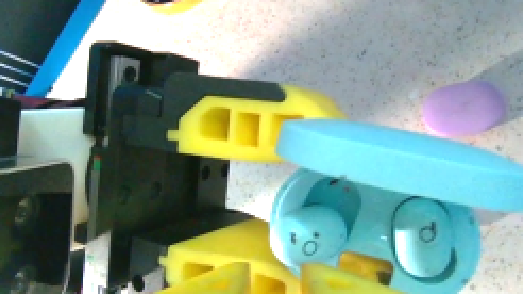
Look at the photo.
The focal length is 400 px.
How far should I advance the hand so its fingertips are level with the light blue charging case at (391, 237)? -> 0.7 in
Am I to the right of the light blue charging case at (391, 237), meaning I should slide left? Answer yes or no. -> No
